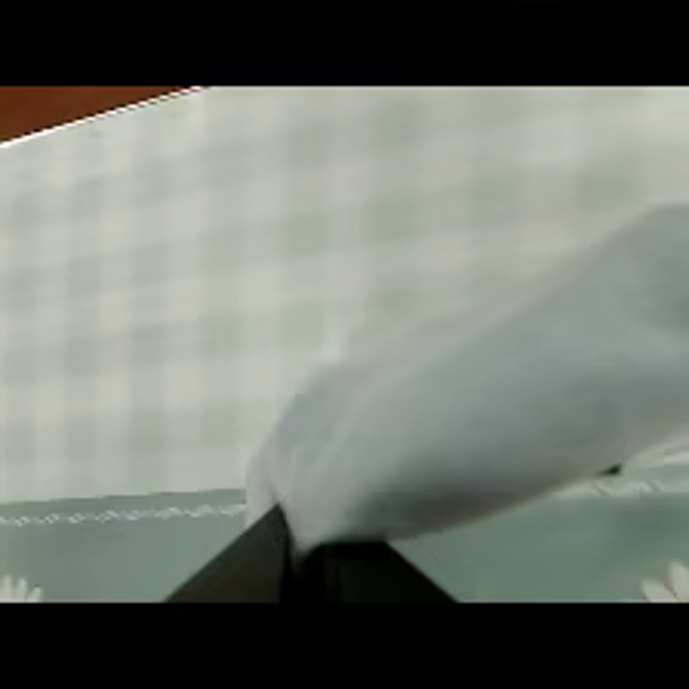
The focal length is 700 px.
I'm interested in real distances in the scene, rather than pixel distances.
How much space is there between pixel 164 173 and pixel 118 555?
0.355m

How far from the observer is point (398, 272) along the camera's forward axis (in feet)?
1.875

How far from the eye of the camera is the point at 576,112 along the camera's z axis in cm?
51.6

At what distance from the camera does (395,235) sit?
1.876 feet

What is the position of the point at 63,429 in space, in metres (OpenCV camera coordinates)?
(-0.229, 0.045, 0.685)

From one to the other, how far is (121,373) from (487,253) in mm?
346

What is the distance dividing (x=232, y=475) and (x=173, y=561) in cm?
9.7

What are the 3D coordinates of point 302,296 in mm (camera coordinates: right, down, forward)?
(3, -73, 600)

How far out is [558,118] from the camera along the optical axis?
1.711 feet

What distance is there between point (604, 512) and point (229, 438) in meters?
0.308

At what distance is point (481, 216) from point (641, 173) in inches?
4.44

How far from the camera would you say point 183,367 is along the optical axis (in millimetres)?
640

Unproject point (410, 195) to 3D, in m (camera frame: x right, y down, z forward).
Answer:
(0.090, -0.151, 0.566)

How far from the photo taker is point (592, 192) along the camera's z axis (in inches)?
20.33

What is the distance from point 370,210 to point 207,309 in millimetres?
168

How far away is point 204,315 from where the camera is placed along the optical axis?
2.076ft

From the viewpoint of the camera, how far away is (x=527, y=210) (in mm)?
535

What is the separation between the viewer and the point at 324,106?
592 millimetres
